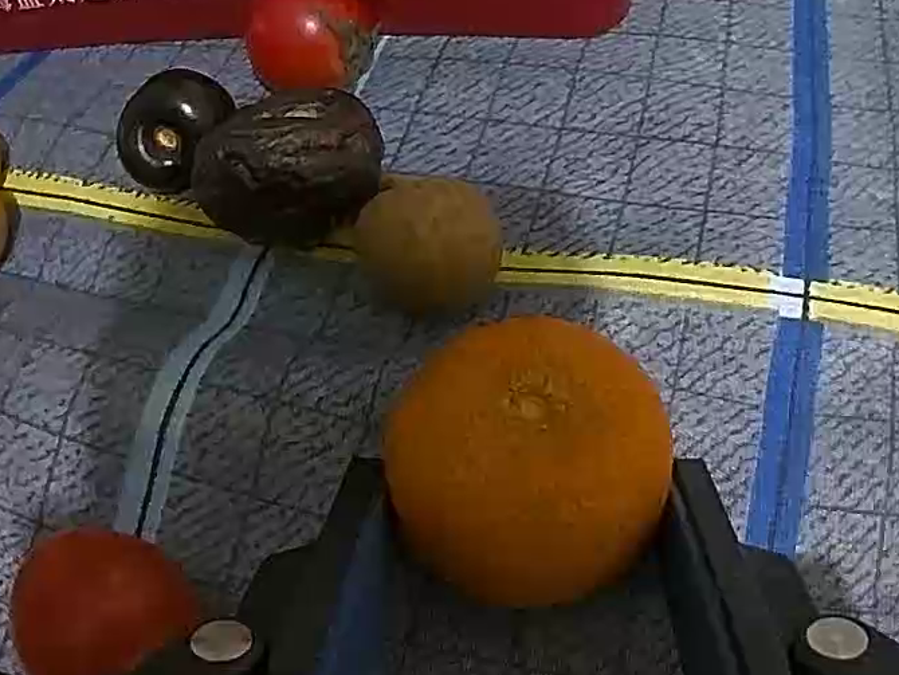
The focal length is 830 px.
Depth estimate for the tomato at 94,600, please. Answer in cm. Just the number.
10.0
What's the camera's distance to the dark round fruit at 176,109 (cm)? Just the number.
15.7
With the gripper opened to 2 centimeters, will the orange at 526,448 fit between the fingers? Reply YES or NO.
NO
Guess how far the orange at 526,448 is from the lens. Answer in cm. Just the number.
10.3
